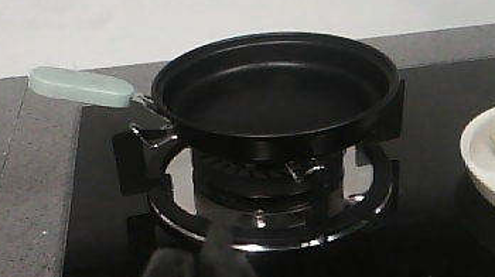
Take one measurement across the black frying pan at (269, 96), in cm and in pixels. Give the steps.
Physical span: about 21.7 cm
Edge pixels: (53, 96), (400, 96)
Span in the image = 400 - 53 = 347 px
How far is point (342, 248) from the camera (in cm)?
44.3
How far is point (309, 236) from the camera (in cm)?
44.2
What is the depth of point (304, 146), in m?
0.41
